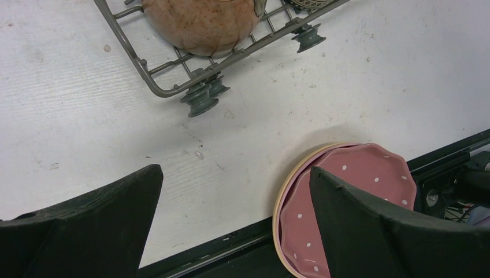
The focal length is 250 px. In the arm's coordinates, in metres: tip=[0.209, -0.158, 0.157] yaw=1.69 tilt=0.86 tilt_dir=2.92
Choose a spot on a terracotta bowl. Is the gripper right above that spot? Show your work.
Terracotta bowl: at (204, 26)
Going straight down, the gripper lands at: (193, 144)
Error right in the picture: about 0.000 m
Error up in the picture: about 0.111 m
Picture right, in the arm's axes = (cos(yaw), sin(yaw)) = (cos(1.69), sin(1.69)) = (-0.119, 0.993)
Picture up, in the arm's axes = (-sin(yaw), cos(yaw)) = (-0.993, -0.119)
Move = error right * picture right + error up * picture up = 0.000 * (-0.119, 0.993) + 0.111 * (-0.993, -0.119) = (-0.110, -0.013) m
Goal = tip + move = (0.209, -0.158) + (-0.110, -0.013) = (0.099, -0.171) m
Distance to move = sqrt((-0.110)^2 + (-0.013)^2) = 0.111 m
Lined up (within 0.02 m)? 0.111 >= 0.02, so no
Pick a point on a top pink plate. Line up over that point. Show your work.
Top pink plate: at (370, 167)
Going straight down, the gripper lands at: (193, 144)
Error right in the picture: about 0.222 m
Error up in the picture: about -0.032 m
Picture right, in the arm's axes = (cos(yaw), sin(yaw)) = (cos(1.69), sin(1.69)) = (-0.119, 0.993)
Picture up, in the arm's axes = (-sin(yaw), cos(yaw)) = (-0.993, -0.119)
Move = error right * picture right + error up * picture up = 0.222 * (-0.119, 0.993) + (-0.032) * (-0.993, -0.119) = (0.005, 0.224) m
Goal = tip + move = (0.209, -0.158) + (0.005, 0.224) = (0.214, 0.066) m
Distance to move = sqrt(0.005^2 + 0.224^2) = 0.224 m
Lined up to begin with (within 0.02 m)? 0.224 >= 0.02, so no
